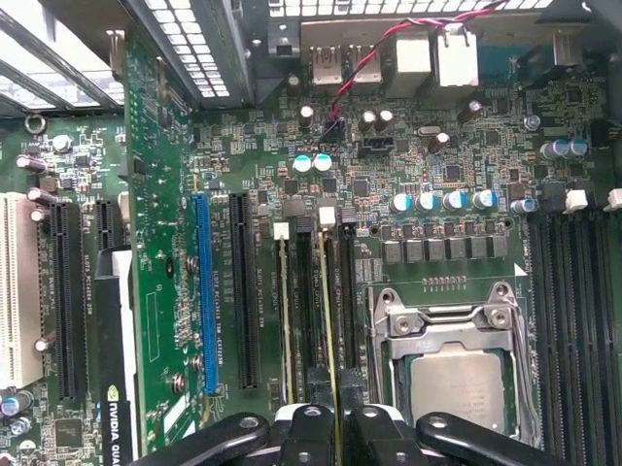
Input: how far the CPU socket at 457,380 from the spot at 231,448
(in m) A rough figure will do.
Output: About 0.13 meters.
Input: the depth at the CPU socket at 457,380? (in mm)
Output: Roughly 179 millimeters.
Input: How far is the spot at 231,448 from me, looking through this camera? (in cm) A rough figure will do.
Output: 9 centimeters, roughly.
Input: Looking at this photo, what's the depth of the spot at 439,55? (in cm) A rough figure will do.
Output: About 16 centimeters from the camera.
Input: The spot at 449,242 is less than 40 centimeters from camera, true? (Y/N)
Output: Y.
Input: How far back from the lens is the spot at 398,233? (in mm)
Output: Its depth is about 186 millimeters.
